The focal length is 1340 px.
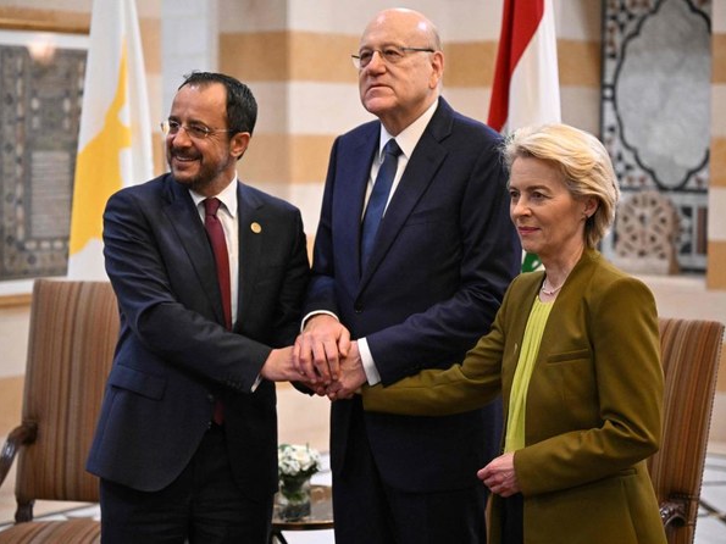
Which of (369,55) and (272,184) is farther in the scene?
(272,184)

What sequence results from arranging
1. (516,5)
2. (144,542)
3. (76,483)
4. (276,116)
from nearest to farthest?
(144,542) < (76,483) < (516,5) < (276,116)

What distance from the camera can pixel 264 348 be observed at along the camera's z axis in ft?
11.5

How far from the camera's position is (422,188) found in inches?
144

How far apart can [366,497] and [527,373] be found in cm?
80

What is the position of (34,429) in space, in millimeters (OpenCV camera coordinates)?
(-1185, 570, 4817)

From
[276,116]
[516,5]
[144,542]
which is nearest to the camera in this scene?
[144,542]

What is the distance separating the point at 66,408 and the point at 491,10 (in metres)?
4.62

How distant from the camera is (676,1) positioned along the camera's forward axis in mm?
8747

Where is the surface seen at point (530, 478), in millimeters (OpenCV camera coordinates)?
(375, 464, 3005)

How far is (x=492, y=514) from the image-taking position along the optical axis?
3.20 m

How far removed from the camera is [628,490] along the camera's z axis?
301 centimetres

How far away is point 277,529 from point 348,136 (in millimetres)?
1595

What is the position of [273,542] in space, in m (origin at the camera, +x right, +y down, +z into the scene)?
(-0.37, 1.12, 5.54)

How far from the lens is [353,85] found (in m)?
8.11

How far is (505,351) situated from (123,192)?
44.8 inches

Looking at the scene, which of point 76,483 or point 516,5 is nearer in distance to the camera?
point 76,483

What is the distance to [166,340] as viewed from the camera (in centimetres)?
342

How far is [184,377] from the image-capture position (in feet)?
11.5

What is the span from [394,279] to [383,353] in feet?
0.73

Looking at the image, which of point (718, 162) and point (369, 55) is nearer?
point (369, 55)

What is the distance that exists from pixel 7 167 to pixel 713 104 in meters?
4.17

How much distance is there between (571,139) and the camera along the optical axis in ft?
9.90
